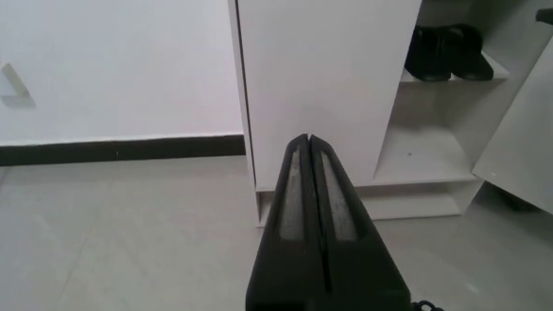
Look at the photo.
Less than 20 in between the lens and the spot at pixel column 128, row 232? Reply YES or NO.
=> NO.
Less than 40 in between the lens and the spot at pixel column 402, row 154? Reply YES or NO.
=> YES.
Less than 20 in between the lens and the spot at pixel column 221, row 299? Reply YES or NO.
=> NO.
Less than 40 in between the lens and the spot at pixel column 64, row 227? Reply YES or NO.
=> YES.
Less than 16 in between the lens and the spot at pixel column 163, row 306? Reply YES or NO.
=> NO.
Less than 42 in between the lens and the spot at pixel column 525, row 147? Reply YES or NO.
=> YES.
